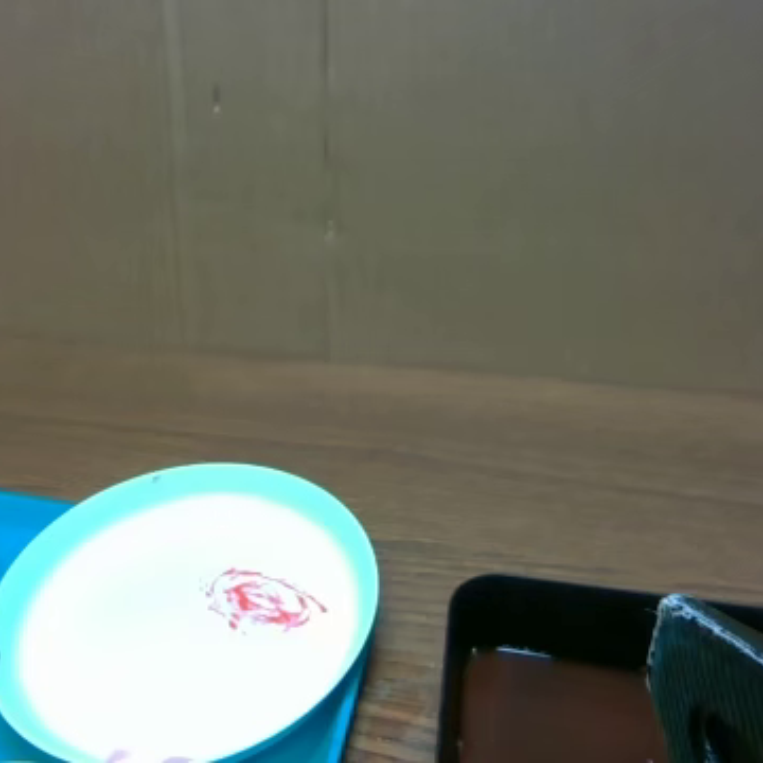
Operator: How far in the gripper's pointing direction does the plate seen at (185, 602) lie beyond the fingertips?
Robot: I'd say 19.5 cm.
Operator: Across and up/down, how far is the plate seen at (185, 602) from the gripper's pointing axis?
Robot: To center the plate seen at (185, 602) on the tool axis, the gripper moves 6.8 cm to the left and 17.4 cm down.
